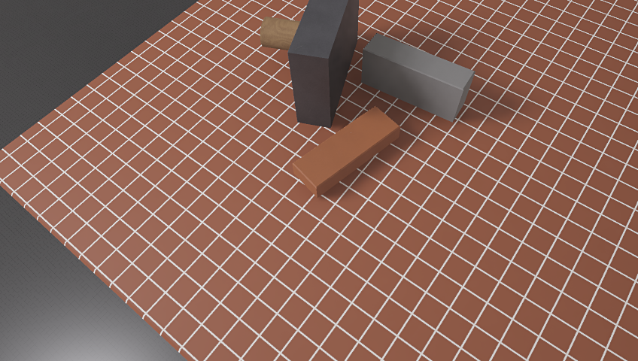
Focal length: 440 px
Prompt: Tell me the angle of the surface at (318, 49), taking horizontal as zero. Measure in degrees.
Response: 0

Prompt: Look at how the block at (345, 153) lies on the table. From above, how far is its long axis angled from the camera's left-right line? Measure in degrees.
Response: 39

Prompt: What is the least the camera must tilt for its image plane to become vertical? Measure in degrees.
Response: 59

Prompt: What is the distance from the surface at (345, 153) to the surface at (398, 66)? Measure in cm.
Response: 8.6

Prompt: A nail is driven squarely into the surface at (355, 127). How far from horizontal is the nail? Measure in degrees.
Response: 90

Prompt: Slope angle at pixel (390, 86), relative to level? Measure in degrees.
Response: 90

